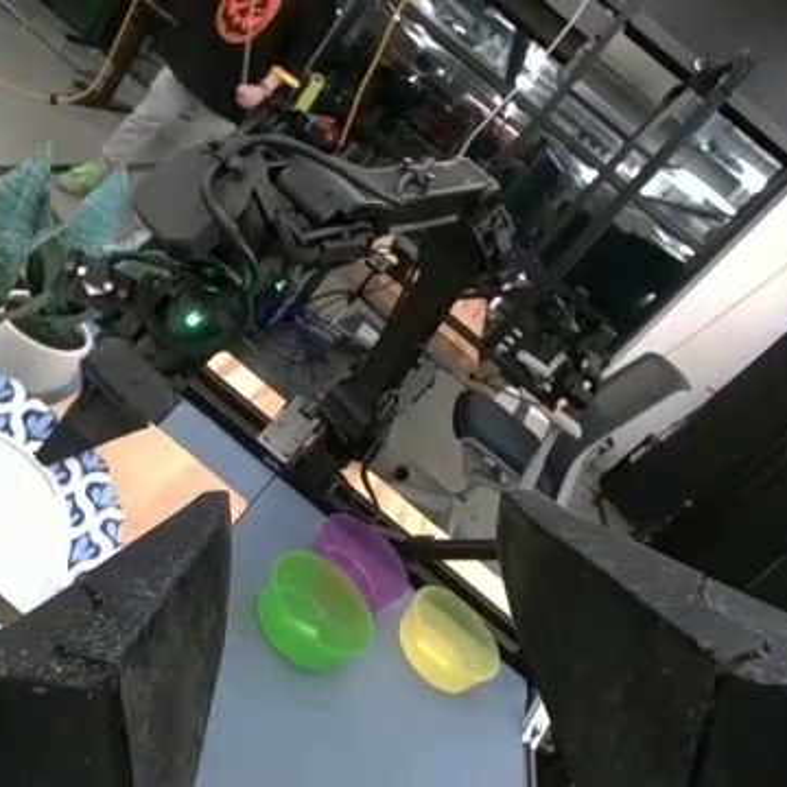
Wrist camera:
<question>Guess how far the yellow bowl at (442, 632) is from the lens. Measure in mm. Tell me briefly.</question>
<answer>Roughly 797 mm.</answer>
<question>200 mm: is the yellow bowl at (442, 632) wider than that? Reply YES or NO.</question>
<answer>NO</answer>
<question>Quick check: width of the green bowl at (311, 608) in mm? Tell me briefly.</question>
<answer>Looks like 109 mm.</answer>
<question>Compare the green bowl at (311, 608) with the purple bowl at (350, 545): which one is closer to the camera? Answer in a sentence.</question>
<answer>The green bowl is closest.</answer>
